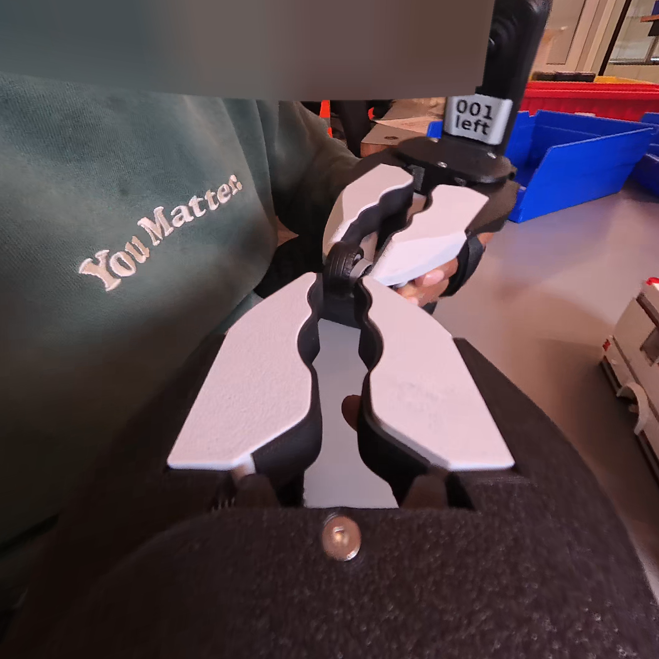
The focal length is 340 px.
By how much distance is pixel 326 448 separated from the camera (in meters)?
0.210

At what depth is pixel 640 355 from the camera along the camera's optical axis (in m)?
0.209

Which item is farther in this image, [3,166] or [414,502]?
[3,166]

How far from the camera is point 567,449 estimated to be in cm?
6.6

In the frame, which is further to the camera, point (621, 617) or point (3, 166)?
point (3, 166)

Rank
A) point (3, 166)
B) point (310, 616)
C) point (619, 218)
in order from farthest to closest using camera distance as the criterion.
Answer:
point (619, 218) > point (3, 166) > point (310, 616)

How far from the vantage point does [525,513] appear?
5.7cm

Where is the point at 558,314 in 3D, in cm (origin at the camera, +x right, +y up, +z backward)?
(21.2, 1.5, -29.9)

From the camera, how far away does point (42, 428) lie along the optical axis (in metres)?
0.159

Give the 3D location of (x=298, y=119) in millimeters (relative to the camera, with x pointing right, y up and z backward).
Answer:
(-32, 233, -352)

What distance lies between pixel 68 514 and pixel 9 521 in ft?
0.483

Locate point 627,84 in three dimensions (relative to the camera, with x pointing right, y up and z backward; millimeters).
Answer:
(762, 627, -769)

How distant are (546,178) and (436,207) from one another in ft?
1.182

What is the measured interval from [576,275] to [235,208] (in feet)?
1.157

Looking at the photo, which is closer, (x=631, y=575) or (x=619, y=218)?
(x=631, y=575)

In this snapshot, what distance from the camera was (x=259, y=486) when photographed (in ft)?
0.203

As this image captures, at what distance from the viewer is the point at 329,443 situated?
0.212 metres

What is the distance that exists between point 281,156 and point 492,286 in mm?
266

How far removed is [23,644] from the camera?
48 millimetres

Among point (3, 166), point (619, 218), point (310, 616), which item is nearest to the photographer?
point (310, 616)

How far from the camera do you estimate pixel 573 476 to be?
0.062 metres

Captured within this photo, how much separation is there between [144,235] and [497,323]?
0.911 ft

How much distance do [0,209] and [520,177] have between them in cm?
71.5
